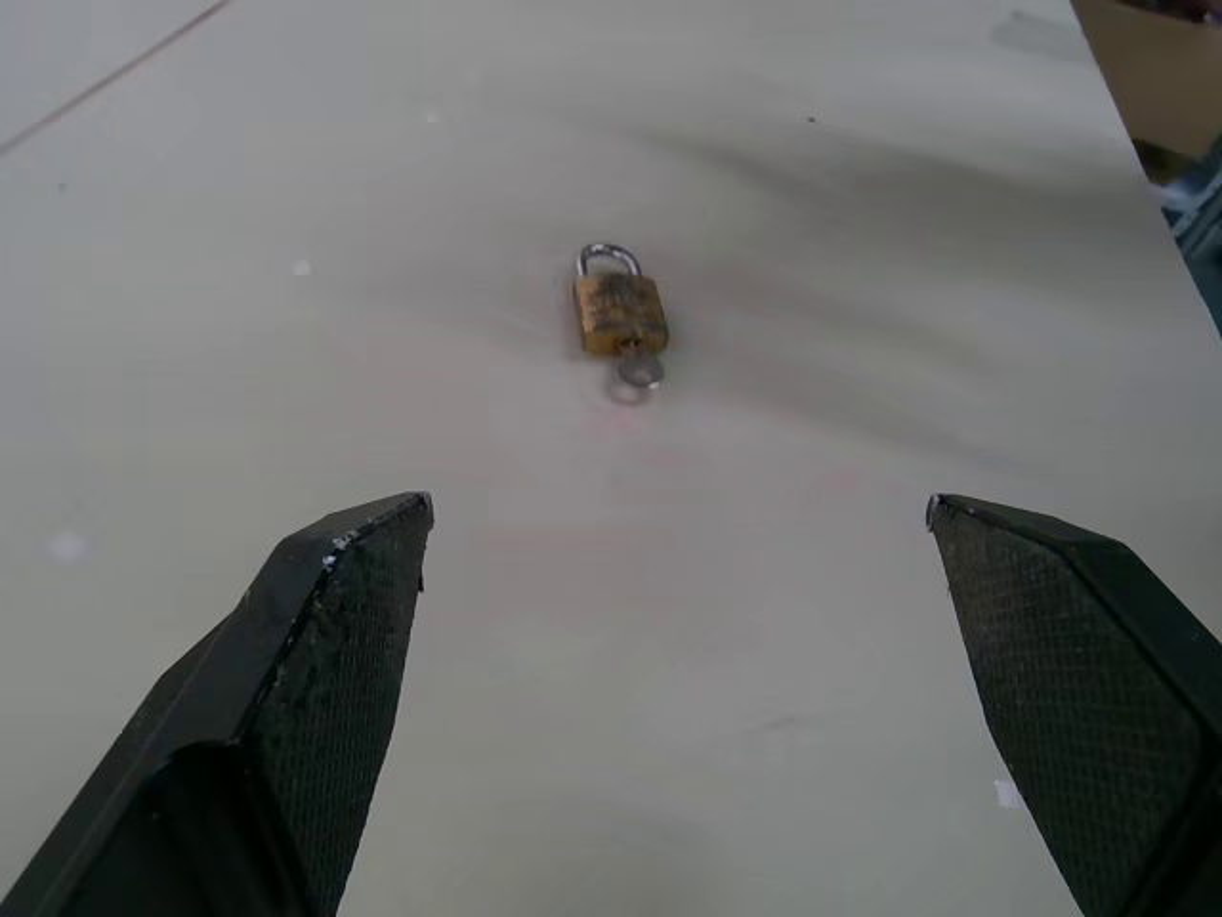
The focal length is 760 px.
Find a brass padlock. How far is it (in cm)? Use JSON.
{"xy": [617, 304], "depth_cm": 19.9}
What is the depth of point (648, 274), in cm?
21.9
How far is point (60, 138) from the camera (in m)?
0.23
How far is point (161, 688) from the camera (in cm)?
6.1
